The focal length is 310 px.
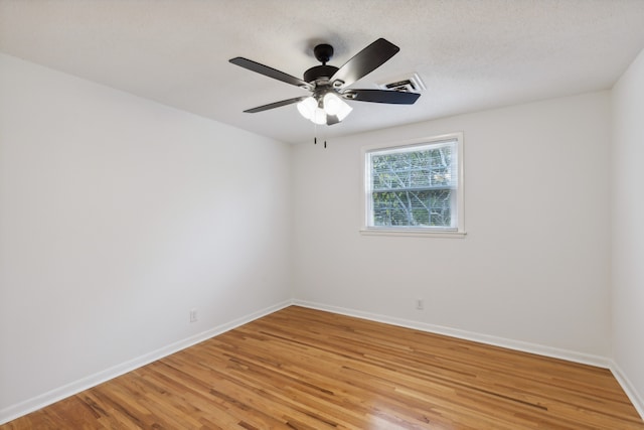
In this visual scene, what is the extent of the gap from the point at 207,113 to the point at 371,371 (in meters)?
2.93

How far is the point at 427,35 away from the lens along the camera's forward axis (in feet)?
6.13

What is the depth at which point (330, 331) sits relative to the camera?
3576mm

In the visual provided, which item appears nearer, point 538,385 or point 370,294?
point 538,385

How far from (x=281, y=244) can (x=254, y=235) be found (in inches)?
21.8

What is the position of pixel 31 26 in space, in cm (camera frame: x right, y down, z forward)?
(-164, -106, 177)

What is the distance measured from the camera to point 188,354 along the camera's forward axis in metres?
3.01

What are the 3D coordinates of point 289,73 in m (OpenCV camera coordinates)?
(-0.24, -1.05, 2.31)

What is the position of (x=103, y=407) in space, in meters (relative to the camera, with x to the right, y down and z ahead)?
(-1.53, 1.34, 2.19)

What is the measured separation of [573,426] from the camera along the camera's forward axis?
1956mm

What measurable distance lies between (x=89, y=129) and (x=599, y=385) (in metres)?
4.45

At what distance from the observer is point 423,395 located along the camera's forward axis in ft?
7.56

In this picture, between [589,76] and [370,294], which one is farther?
[370,294]

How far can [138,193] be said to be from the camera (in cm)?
281

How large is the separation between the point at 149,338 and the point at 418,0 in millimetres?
3303

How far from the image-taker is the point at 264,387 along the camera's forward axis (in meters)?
2.43

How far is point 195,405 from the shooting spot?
2.21 m

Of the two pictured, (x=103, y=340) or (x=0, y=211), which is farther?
(x=103, y=340)

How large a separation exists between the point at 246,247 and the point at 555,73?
3473 mm

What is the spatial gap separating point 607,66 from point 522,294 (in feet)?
6.57

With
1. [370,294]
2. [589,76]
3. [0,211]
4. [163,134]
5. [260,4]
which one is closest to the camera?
[260,4]

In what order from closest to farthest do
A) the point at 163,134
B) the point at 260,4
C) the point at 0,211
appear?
the point at 260,4
the point at 0,211
the point at 163,134

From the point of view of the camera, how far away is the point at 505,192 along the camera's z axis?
3.13 m
